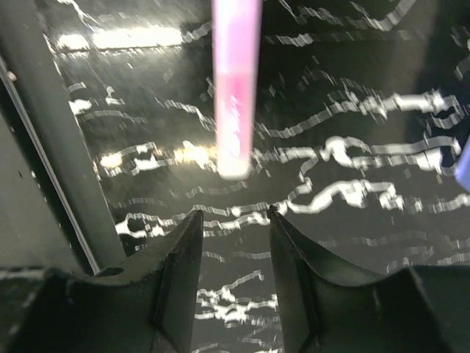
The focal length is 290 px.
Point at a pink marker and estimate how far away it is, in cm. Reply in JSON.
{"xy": [237, 18], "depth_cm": 14.6}
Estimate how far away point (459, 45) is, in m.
0.176
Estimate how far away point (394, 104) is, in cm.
19.4
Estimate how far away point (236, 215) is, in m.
0.239
